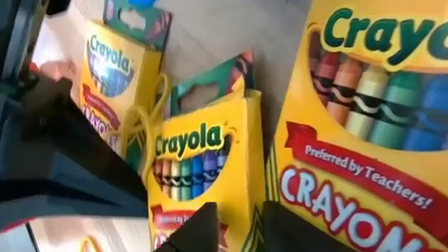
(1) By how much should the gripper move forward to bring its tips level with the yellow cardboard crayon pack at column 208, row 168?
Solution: 0.010 m
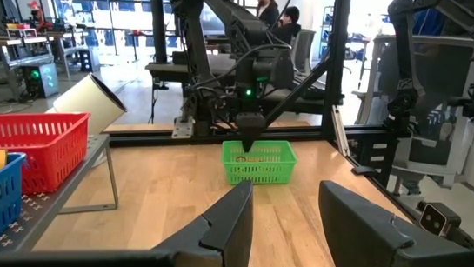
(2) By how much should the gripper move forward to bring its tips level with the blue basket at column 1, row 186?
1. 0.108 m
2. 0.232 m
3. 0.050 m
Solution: 1. 0.108 m
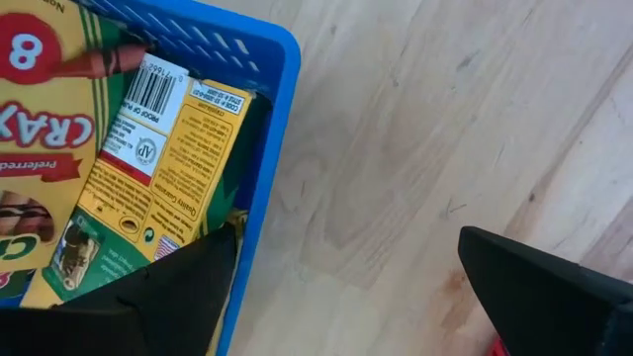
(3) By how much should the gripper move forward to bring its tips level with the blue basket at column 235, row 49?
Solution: 0.010 m
